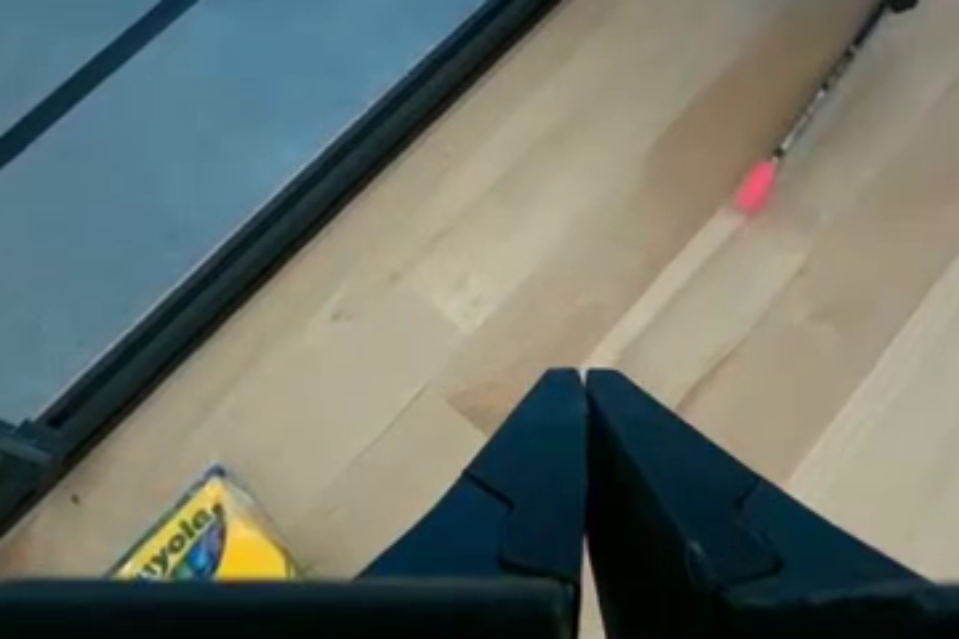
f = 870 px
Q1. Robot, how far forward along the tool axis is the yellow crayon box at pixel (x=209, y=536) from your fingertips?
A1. About 181 mm along the axis.

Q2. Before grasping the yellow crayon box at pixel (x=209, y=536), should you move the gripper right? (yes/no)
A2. no

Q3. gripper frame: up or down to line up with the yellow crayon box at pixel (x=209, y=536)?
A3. You'd move down.

